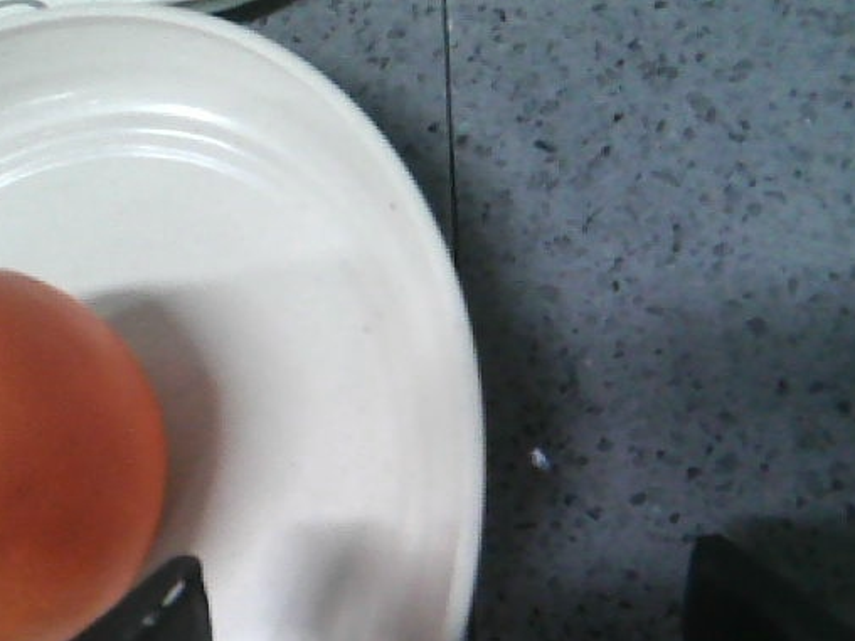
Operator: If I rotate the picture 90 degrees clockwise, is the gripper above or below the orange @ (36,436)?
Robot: Below
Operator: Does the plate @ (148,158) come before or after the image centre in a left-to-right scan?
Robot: Before
